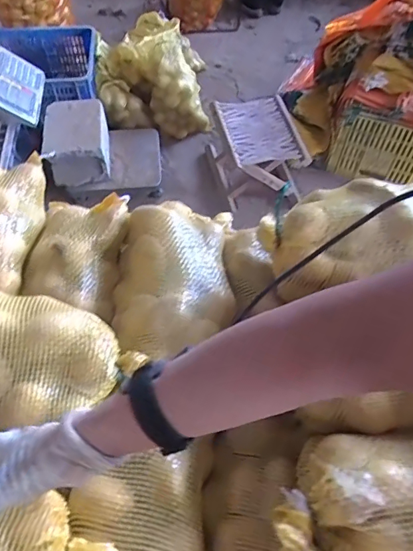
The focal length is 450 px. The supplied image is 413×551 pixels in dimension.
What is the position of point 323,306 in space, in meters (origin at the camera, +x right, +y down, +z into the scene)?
(0.077, 0.021, 0.299)

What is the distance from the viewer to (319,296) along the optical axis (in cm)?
30.2

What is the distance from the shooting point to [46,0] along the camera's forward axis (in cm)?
169.6

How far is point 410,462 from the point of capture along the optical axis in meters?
0.452

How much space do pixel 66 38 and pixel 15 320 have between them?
160.2 cm

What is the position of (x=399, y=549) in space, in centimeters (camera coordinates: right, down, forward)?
(17.0, 24.0, 40.3)

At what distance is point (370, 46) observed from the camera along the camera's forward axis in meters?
1.505

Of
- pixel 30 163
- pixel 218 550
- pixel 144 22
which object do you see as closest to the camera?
pixel 218 550

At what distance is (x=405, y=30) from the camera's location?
1.395 m

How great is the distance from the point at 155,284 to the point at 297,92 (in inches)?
58.91

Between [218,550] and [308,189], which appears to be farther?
[308,189]

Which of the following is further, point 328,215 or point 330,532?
point 328,215

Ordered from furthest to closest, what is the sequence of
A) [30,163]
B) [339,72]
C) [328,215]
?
[339,72] > [30,163] > [328,215]

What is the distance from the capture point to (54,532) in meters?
0.421

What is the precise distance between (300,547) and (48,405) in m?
0.298

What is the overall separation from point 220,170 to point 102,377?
125.3 centimetres

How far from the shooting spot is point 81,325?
0.561 m

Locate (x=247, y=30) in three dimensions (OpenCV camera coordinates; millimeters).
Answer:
(202, -1210, 2180)

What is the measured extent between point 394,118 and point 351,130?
0.462 ft

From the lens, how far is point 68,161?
1445mm

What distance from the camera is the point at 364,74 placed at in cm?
151.0

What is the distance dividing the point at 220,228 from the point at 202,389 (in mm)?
473
